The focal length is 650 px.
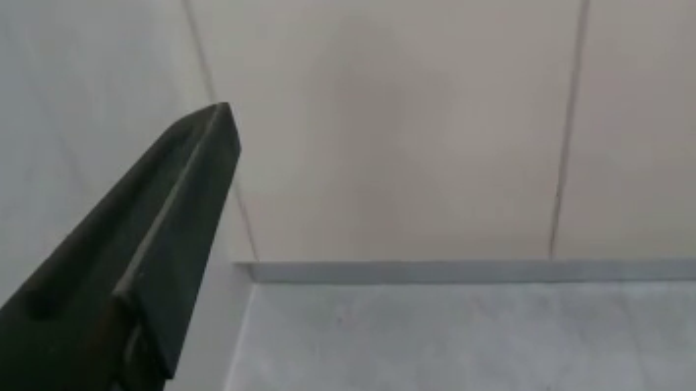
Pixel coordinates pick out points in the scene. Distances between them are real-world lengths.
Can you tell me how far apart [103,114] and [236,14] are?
6.53 inches

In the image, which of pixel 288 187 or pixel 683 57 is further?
pixel 288 187

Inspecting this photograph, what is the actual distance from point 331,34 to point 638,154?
386 millimetres

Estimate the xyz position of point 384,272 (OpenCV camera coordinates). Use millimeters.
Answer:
(55, 115, 985)

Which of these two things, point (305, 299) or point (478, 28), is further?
point (305, 299)

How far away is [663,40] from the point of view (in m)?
0.625

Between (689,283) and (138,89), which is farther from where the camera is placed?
(689,283)

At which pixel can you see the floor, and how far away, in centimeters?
[453, 376], 87.9 centimeters

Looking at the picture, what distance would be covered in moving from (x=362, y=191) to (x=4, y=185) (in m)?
0.411

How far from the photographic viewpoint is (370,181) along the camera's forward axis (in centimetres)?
79.7

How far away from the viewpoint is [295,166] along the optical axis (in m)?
0.792

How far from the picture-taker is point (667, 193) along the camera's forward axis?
765mm

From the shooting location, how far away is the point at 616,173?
2.466ft

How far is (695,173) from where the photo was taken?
739 millimetres

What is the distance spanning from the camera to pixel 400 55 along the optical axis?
26.51 inches

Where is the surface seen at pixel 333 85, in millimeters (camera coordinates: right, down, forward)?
(-17, -121, 708)

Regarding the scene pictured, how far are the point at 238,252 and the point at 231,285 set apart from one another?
5.1 cm

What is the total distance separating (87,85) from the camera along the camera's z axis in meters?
0.579
